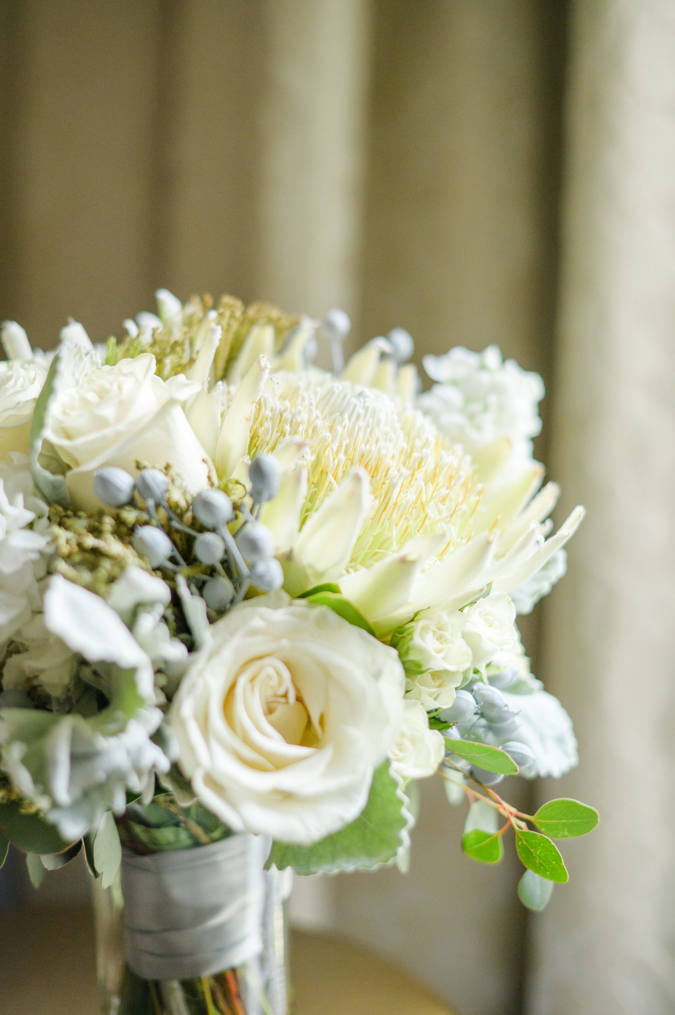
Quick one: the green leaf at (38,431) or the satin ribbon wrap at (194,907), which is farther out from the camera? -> satin ribbon wrap
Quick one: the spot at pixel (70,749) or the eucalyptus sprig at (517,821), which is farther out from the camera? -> eucalyptus sprig at (517,821)
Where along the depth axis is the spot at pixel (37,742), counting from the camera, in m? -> 0.286
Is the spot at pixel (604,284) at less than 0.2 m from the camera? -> no
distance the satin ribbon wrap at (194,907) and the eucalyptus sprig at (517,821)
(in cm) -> 11.6
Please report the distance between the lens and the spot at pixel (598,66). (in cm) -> 50.2
